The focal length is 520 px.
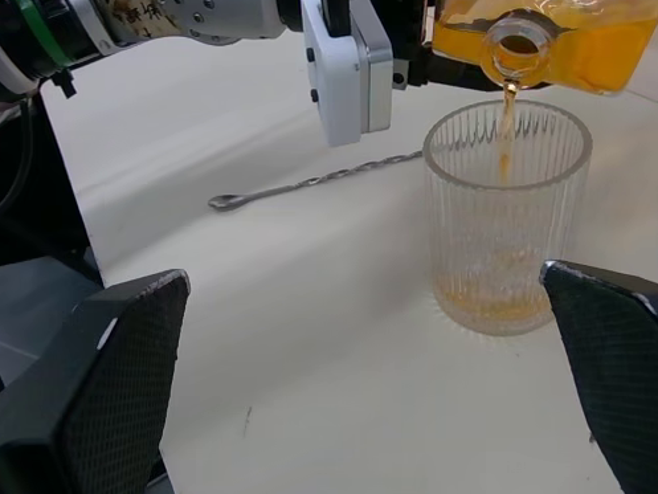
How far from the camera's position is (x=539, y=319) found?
248mm

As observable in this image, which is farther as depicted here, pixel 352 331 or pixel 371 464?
pixel 352 331

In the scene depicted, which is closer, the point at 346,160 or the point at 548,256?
the point at 548,256

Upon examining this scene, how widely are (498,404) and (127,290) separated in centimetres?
19.3

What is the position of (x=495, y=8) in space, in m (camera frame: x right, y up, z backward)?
(0.064, 0.092, -0.199)

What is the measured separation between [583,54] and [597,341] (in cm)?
15.7

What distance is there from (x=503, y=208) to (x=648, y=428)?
0.437 feet

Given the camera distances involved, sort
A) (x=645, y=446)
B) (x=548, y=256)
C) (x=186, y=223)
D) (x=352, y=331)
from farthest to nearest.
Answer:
1. (x=186, y=223)
2. (x=352, y=331)
3. (x=548, y=256)
4. (x=645, y=446)

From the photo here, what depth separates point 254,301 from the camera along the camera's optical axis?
29.9 centimetres

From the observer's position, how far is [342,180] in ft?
1.203

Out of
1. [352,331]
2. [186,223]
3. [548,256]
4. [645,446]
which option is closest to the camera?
[645,446]

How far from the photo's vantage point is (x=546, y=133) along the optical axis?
0.232 metres

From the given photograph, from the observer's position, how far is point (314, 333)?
276mm

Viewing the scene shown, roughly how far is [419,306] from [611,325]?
198mm

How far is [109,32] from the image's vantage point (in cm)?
26.2

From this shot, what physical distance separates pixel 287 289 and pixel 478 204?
13.4cm

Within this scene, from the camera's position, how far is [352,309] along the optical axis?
0.284m

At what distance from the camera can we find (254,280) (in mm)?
311

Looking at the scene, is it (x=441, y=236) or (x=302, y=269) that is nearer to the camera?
(x=441, y=236)

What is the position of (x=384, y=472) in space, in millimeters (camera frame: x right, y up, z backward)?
(23, -94, -218)

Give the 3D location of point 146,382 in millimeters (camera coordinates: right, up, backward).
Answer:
(-28, -21, -79)

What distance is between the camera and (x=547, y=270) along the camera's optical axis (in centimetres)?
10.4

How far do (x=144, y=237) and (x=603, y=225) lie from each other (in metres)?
0.290
